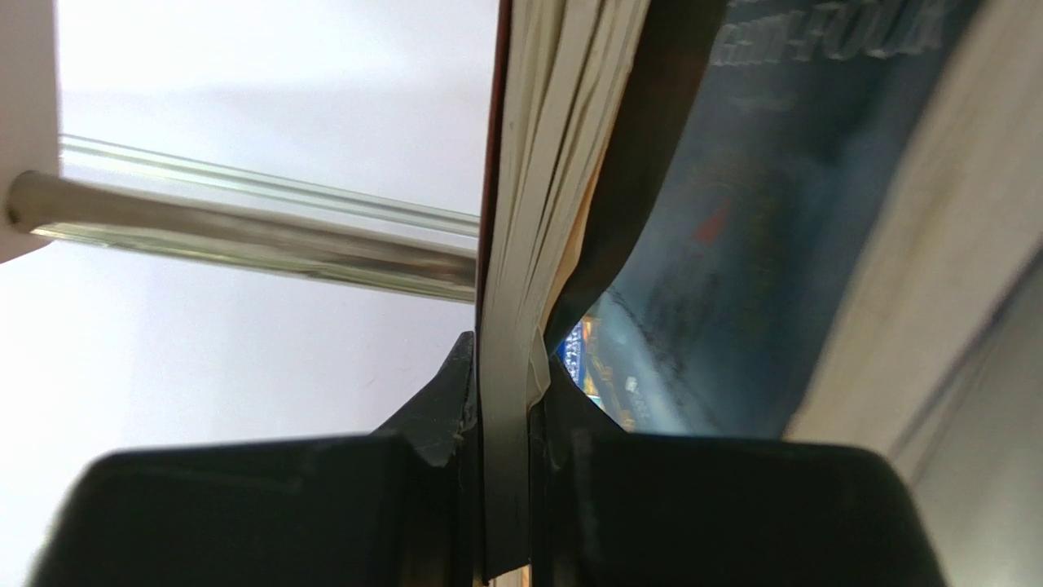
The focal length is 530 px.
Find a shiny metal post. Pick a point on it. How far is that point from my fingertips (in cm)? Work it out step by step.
Where the fingertips would meet: at (512, 352), depth ≈ 14.9 cm
Shiny metal post: at (59, 210), depth ≈ 20.3 cm
Ahead = object depth − fingertip depth = 20.3 − 14.9 = 5.4 cm
Right of the fingertips ≈ -17.7 cm
Down from the fingertips ≈ -4.9 cm
Straight-line distance = √(ahead² + right² + down²) = √(5.4² + (-17.7)² + (-4.9)²) = 19.1 cm
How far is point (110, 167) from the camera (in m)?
0.719
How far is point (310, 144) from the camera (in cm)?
66.4
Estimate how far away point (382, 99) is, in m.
0.553
